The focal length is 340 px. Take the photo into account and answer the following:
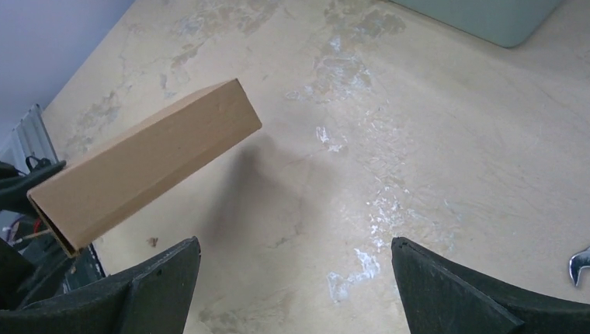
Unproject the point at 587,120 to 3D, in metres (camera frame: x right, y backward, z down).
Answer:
(0.256, -0.289, -0.041)

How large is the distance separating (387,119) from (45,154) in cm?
68.2

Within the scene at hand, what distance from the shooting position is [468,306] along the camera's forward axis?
0.080m

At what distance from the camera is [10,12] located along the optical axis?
2.173 feet

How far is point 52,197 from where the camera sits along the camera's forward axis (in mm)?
239

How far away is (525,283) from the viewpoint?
0.266m

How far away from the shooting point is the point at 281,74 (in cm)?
47.1

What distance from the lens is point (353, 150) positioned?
0.380 metres

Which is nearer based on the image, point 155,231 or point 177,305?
point 177,305

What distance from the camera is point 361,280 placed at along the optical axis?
1.068 feet

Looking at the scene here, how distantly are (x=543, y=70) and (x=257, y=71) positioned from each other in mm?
345

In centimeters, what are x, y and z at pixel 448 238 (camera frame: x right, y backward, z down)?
(14.1, -30.4, 6.6)

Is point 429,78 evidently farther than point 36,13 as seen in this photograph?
No

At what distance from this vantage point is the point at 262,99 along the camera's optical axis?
18.56 inches

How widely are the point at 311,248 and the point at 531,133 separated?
23.9 cm

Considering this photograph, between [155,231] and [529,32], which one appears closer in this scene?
[529,32]

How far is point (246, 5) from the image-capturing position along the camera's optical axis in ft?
1.854

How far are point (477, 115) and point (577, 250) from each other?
14.5 cm

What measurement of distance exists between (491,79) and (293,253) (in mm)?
275

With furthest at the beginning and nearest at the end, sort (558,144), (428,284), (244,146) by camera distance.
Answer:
(244,146)
(558,144)
(428,284)

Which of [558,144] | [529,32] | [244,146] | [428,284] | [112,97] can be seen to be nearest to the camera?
[428,284]

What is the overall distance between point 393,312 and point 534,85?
0.254 m

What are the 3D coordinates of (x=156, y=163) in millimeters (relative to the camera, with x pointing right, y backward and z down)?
(-110, -268, -3)
